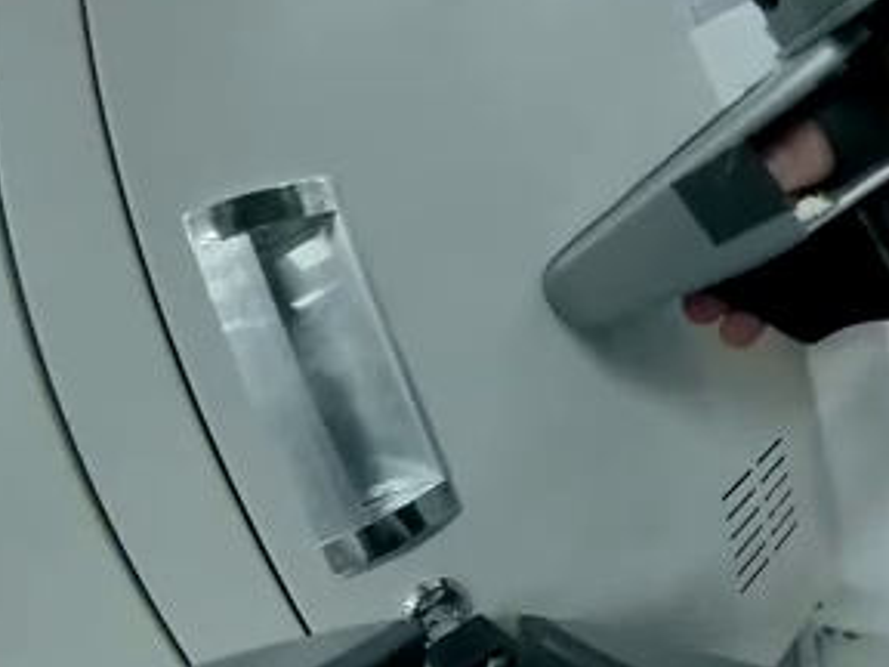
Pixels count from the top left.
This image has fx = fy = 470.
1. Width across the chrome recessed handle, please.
~1.6 in
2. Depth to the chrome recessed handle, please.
~4.9 in
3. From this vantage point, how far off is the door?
~6.3 in
